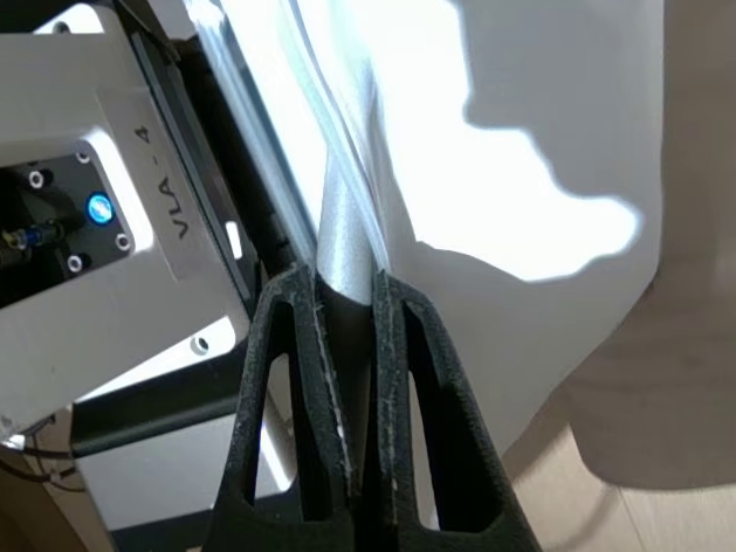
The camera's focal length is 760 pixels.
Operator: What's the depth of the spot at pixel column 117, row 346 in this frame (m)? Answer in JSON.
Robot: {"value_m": 0.311}
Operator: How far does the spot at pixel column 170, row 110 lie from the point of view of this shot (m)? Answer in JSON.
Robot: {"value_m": 0.404}
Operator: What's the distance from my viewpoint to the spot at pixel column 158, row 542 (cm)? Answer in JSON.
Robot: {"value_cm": 44.4}
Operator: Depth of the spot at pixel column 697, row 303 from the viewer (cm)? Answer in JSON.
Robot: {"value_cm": 23.3}
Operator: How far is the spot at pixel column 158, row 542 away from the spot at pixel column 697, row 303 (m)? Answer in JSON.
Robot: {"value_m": 0.344}
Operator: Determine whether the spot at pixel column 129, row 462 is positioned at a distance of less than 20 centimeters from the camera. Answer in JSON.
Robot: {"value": false}
